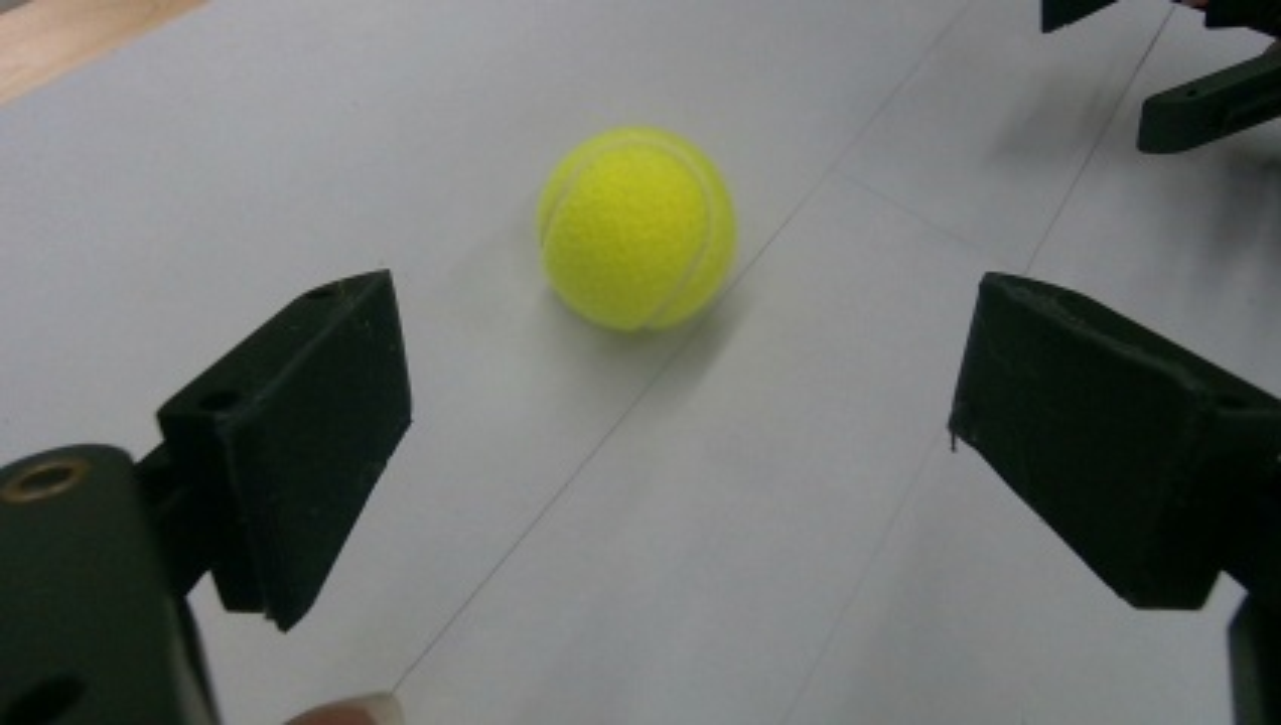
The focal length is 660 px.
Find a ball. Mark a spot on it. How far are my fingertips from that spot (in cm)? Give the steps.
Where the fingertips would meet: at (669, 334), depth ≈ 10.8 cm
Ball: at (638, 228), depth ≈ 19.4 cm
Forward = object depth - fingertip depth = 19.4 - 10.8 = 8.6 cm
Right of the fingertips ≈ -0.5 cm
Down from the fingertips ≈ -3.5 cm
Distance = √(forward² + right² + down²) = √(8.6² + (-0.5)² + (-3.5)²) = 9.3 cm
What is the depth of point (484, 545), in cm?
19.9
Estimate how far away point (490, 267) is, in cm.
25.3
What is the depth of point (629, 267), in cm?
19.7
